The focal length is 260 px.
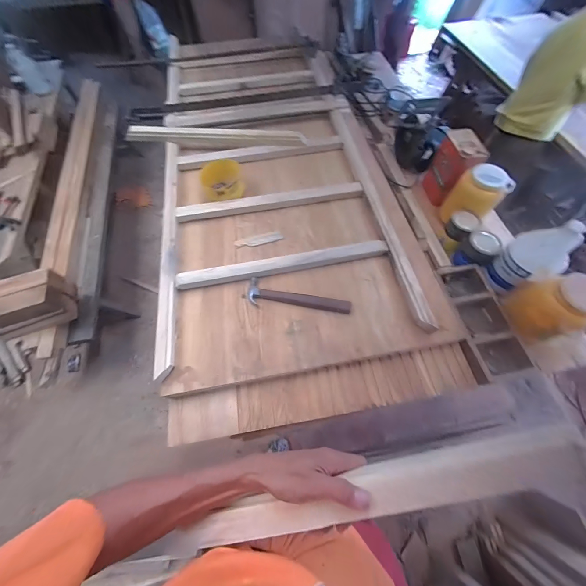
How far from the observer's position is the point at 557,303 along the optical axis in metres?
0.736

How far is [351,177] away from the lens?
111.2cm

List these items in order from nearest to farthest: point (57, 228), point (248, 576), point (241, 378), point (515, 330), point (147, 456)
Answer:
point (248, 576), point (241, 378), point (515, 330), point (147, 456), point (57, 228)

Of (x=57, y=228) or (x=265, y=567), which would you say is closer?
(x=265, y=567)

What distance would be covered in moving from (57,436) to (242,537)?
2014 millimetres

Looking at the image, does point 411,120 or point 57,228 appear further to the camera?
point 57,228

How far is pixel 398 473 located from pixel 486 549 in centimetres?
177.2

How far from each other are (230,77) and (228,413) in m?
1.759

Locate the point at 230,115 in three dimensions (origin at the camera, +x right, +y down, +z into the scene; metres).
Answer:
(-0.302, -0.864, 1.277)

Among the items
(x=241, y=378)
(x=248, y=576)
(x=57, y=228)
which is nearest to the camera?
(x=248, y=576)

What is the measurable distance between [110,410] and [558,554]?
2.346 m

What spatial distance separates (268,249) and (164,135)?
78.0cm

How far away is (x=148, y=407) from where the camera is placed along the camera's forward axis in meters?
1.702

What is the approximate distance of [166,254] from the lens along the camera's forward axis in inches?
34.39

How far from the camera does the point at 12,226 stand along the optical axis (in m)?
1.549

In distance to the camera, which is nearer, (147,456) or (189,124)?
(189,124)

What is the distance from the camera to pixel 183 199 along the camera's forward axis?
3.759 ft

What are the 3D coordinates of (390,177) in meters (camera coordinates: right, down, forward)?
(0.447, -0.530, 1.207)

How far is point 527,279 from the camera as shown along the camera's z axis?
842 millimetres

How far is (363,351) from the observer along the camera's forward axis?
0.775m

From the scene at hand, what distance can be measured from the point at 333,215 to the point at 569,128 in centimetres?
220.2

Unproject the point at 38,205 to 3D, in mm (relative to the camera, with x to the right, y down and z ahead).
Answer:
(-1817, -625, 1875)

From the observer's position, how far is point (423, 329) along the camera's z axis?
2.576 feet
